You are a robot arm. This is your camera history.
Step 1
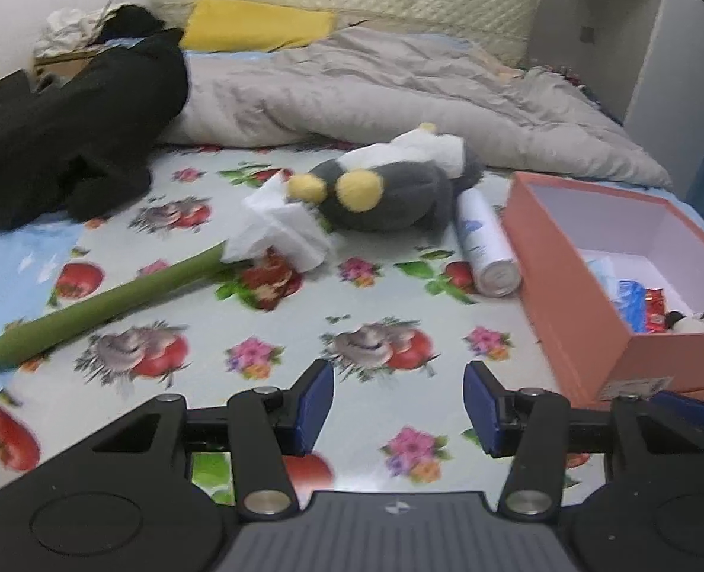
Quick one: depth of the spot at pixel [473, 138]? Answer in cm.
82 centimetres.

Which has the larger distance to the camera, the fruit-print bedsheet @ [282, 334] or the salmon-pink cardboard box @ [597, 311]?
The fruit-print bedsheet.

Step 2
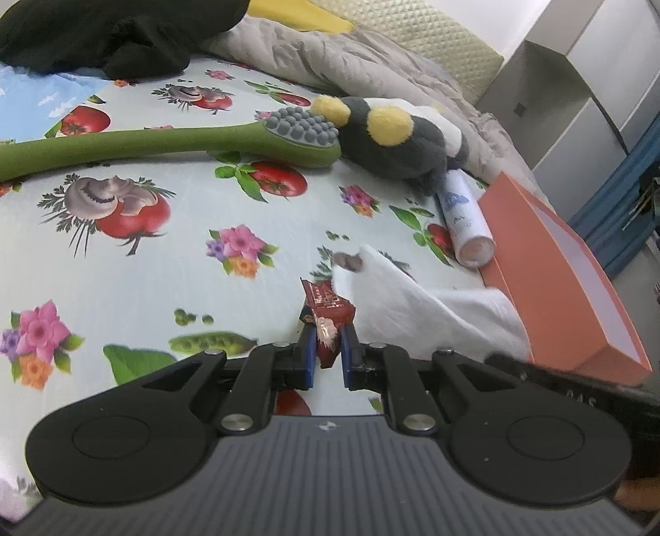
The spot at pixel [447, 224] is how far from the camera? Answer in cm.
44 centimetres.

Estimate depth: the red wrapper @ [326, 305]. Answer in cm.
16 centimetres.

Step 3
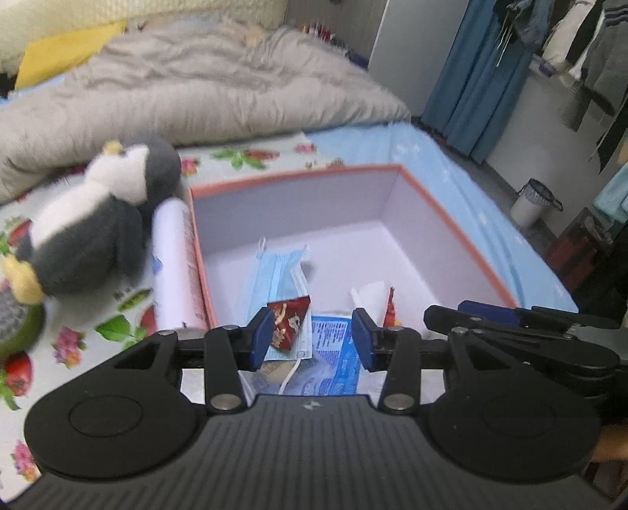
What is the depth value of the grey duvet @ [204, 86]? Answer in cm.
52 centimetres.

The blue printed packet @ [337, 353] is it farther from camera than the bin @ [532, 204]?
No.

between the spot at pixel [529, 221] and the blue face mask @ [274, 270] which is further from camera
The spot at pixel [529, 221].

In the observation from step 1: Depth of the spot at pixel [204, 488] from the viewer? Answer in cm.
31 centimetres.

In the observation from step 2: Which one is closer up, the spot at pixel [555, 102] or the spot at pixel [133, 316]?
The spot at pixel [133, 316].

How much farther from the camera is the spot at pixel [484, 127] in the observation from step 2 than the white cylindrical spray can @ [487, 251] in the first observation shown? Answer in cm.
58 centimetres.

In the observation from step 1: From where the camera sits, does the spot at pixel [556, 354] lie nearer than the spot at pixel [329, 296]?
Yes.

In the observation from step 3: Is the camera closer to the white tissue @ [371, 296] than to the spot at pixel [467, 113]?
Yes.

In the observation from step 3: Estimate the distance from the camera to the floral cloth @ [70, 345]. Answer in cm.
26 centimetres.

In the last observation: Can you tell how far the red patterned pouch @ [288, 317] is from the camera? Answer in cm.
29 centimetres.

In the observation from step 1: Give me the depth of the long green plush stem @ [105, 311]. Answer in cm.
42 centimetres.

